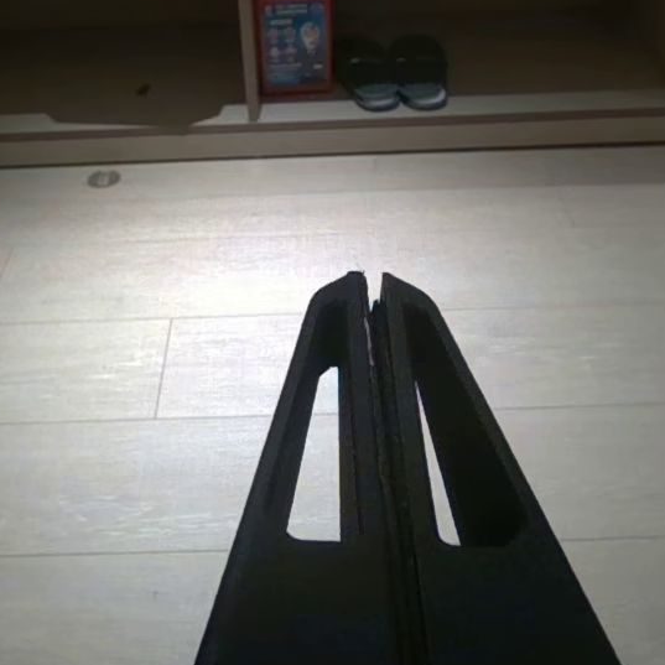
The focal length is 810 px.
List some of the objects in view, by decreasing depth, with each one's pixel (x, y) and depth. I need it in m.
- dark gray slipper: [419, 62]; 1.552 m
- dark gray slipper: [363, 69]; 1.539 m

